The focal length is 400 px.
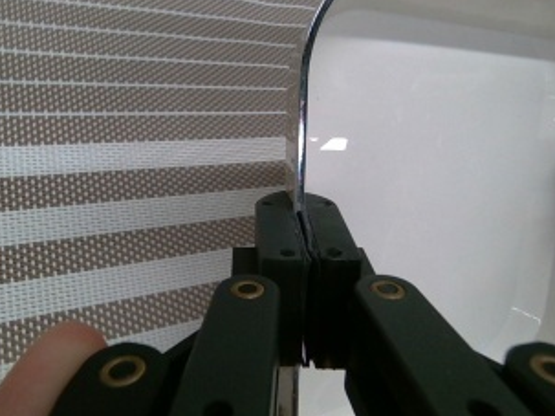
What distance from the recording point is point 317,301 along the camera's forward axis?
0.259 feet

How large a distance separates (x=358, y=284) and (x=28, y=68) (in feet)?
0.460

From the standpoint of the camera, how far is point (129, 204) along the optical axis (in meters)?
0.141

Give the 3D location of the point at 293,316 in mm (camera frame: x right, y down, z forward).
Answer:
(3, 22, 80)

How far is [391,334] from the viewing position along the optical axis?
0.201 ft

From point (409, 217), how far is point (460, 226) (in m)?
0.027

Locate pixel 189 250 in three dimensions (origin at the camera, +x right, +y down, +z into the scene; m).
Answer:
(-0.032, 0.016, 0.145)

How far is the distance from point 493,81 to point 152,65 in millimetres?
138

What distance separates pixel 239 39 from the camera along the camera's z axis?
187mm

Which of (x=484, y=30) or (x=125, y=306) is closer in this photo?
(x=125, y=306)

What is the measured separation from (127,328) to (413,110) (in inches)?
4.97

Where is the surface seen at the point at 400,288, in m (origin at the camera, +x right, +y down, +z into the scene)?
(0.022, 0.015, 0.073)

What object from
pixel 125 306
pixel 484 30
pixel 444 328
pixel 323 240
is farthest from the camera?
pixel 484 30

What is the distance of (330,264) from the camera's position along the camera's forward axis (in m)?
0.077

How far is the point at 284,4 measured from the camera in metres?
0.209

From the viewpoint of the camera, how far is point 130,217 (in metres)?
0.140

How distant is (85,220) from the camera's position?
132 mm

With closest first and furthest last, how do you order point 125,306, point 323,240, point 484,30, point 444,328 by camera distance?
point 444,328 → point 323,240 → point 125,306 → point 484,30

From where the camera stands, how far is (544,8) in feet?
0.444

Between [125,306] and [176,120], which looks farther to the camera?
[176,120]

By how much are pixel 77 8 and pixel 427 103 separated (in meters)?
0.143

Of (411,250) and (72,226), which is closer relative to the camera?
(72,226)
